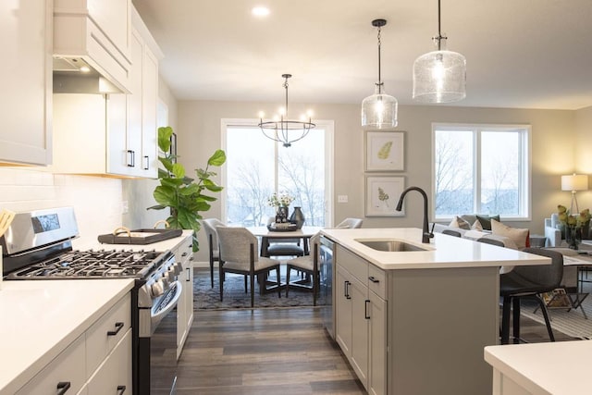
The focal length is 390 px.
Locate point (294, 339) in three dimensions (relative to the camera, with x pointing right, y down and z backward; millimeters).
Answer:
(-12, 1187, -3287)

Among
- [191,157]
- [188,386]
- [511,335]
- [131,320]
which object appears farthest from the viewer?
[191,157]

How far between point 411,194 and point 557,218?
7.56 feet

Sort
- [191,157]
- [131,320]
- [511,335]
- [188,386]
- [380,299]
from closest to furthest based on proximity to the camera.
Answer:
[131,320]
[380,299]
[188,386]
[511,335]
[191,157]

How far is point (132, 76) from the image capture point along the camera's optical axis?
104 inches

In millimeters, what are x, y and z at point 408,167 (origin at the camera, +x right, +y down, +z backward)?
(1930, -508, -6730)

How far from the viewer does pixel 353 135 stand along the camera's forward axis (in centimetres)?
660

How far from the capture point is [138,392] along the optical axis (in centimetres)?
154

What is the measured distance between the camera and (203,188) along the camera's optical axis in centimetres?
365

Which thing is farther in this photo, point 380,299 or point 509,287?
point 509,287

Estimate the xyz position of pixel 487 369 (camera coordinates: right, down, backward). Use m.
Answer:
(0.96, 0.86, -1.96)

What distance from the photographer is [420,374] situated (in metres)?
1.94

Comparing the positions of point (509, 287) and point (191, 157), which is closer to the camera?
point (509, 287)

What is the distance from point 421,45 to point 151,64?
260cm

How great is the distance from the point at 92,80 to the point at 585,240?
655cm

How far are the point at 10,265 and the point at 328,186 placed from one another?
5.38 m

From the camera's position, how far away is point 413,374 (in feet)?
6.35

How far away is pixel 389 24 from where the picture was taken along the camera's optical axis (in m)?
3.45

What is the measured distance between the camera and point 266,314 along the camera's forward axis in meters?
3.93

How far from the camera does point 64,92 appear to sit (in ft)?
6.75

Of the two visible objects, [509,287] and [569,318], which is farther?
[569,318]

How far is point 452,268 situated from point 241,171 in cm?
496

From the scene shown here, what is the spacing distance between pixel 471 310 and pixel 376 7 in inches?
94.4
